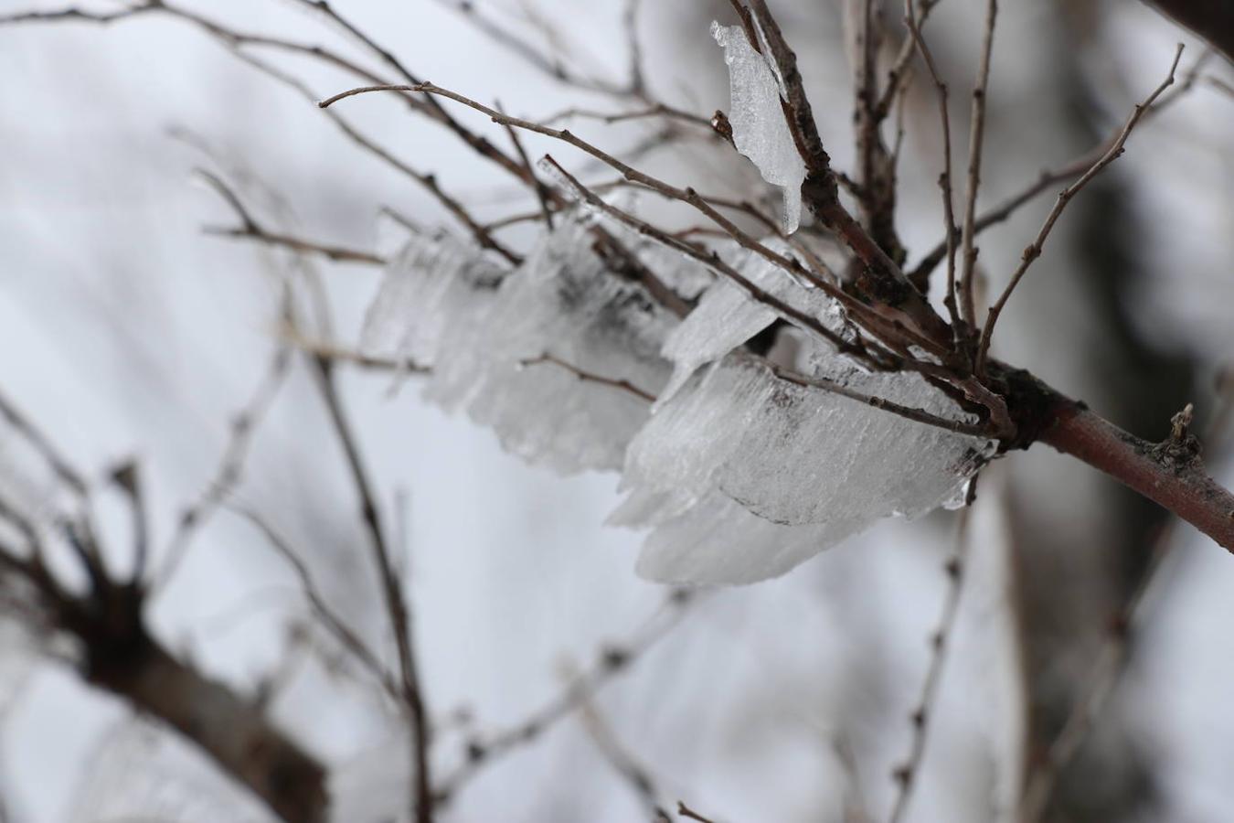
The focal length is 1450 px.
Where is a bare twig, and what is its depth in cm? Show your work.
Position in the image: (1063, 204)
Edges: (976, 369), (1181, 43)
Span in the image = sqrt((1181 - 976)**2 + (369 - 43)**2) = 385 px
Physical span ~ 9.0 cm
Depth = focal length * physical span / span in the image = 1450 * 9.0 / 385 = 33.9 cm
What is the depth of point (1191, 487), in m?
0.33
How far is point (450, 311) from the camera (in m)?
0.43
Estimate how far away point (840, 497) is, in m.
0.36
